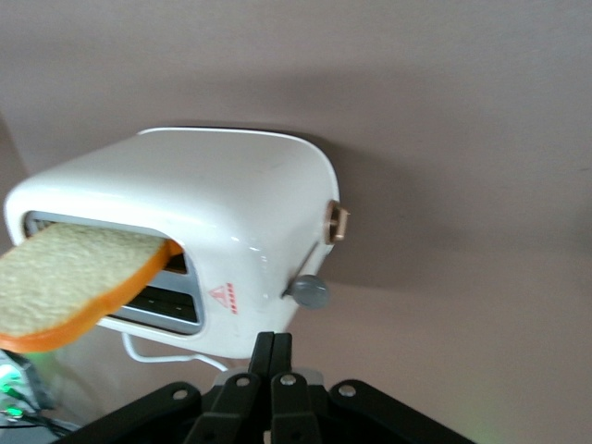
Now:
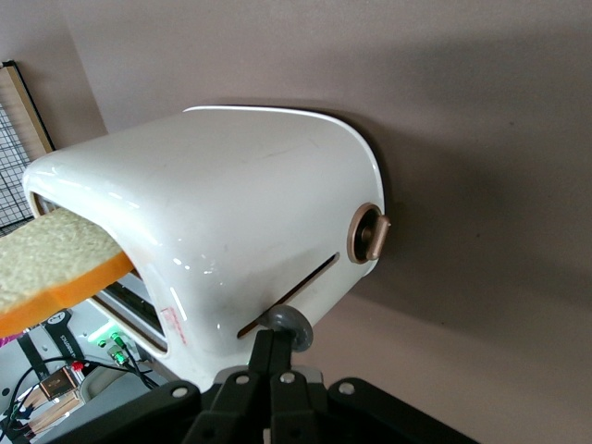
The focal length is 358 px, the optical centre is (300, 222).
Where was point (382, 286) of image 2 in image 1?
[333, 265]
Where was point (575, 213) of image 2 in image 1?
[460, 193]
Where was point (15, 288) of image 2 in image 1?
[57, 303]
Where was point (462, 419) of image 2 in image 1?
[397, 357]
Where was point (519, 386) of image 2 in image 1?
[435, 317]
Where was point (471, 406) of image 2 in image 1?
[403, 344]
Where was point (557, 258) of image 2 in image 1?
[452, 223]
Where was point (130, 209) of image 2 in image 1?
[189, 215]
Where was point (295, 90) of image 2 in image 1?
[256, 115]
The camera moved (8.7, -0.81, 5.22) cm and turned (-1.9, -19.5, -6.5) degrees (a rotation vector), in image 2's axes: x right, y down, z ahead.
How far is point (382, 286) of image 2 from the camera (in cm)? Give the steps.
Same point in image 1: (333, 265)
Lens distortion: small
With the camera's turn undone = (333, 265) rotated by (1.9, 19.5, 6.5) degrees = (459, 268)
Disparity in x = 459 − 382 = 77 px
Pixels from centre = 459 − 300 = 159 px
Depth = (focal length × move right − pixels from centre × move ahead) ÷ disparity = (358 × 8.7 − 159 × 5.22) ÷ 77 = (3114.6 − 829.98) ÷ 77 = 2284.62 ÷ 77 = 29.7 cm
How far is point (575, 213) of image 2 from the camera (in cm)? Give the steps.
Same point in image 1: (460, 193)
Lens distortion: small
With the camera's turn undone = (460, 193) rotated by (1.9, 19.5, 6.5) degrees = (645, 203)
Disparity in x = 645 − 575 = 70 px
Pixels from centre = 645 − 300 = 345 px
Depth = (focal length × move right − pixels from centre × move ahead) ÷ disparity = (358 × 8.7 − 345 × 5.22) ÷ 70 = (3114.6 − 1800.9) ÷ 70 = 1313.7 ÷ 70 = 18.8 cm
